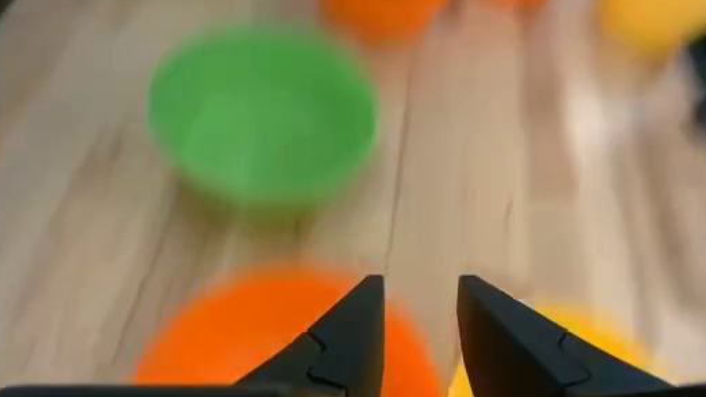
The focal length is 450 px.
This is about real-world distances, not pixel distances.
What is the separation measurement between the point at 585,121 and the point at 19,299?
15.31 inches

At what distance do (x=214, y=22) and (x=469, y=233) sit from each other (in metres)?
0.235

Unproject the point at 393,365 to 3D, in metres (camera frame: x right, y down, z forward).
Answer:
(0.018, 0.074, 0.192)

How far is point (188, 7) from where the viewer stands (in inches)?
13.29

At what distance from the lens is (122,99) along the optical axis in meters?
0.284

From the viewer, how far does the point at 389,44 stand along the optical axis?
0.359m

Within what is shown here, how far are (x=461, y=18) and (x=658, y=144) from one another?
20.0 cm

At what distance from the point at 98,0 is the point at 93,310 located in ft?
0.734

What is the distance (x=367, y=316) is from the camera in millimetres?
80

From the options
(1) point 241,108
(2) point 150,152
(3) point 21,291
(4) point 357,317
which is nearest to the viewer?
(4) point 357,317

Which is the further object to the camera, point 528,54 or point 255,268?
point 528,54

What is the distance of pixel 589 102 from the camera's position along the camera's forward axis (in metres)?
0.371

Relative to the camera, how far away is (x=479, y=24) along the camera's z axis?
39.8 cm

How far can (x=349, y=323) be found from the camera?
0.077 m

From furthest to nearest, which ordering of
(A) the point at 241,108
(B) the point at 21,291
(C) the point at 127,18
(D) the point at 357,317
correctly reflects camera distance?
1. (C) the point at 127,18
2. (A) the point at 241,108
3. (B) the point at 21,291
4. (D) the point at 357,317

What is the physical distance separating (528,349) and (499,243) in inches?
8.77

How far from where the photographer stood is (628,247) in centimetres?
29.5

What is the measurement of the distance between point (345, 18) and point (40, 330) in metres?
0.277

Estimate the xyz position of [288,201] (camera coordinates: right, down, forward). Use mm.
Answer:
(-32, 2, 228)

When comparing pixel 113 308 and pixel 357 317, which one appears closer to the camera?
pixel 357 317

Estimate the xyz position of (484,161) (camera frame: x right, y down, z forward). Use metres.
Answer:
(0.093, -0.026, 0.312)

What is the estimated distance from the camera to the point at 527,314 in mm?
79

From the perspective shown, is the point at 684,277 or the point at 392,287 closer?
the point at 392,287
